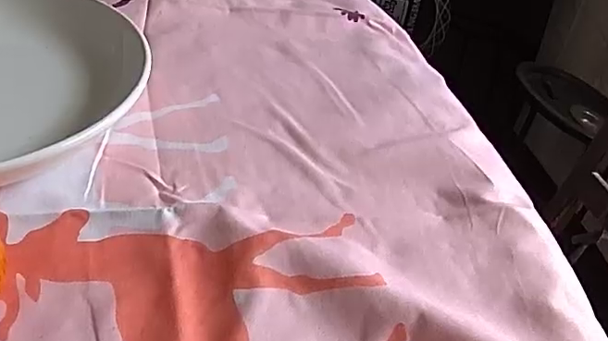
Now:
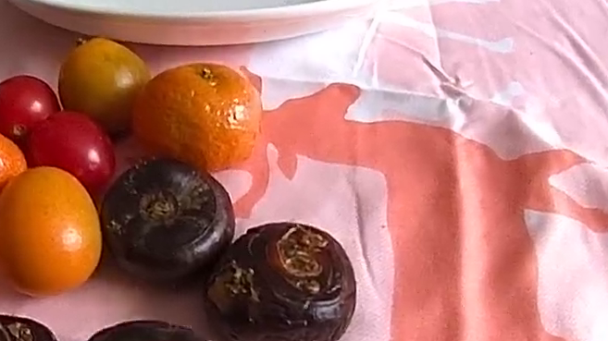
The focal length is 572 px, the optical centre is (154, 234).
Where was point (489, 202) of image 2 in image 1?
[202, 292]
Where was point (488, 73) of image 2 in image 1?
[203, 175]
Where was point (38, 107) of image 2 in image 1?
out of view
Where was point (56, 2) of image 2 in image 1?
out of view
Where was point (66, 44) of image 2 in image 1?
out of view
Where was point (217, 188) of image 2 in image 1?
out of view
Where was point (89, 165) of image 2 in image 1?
out of view
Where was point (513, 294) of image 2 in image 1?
out of view
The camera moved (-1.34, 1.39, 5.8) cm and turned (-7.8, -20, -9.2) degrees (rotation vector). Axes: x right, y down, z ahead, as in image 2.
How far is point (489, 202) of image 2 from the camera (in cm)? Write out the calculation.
Match in image 1: (202, 292)
Lens distortion: too large to triangulate
Estimated depth: about 18.1 cm
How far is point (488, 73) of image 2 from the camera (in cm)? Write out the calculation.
Match in image 1: (203, 175)
Lens distortion: too large to triangulate
Estimated depth: about 22.5 cm
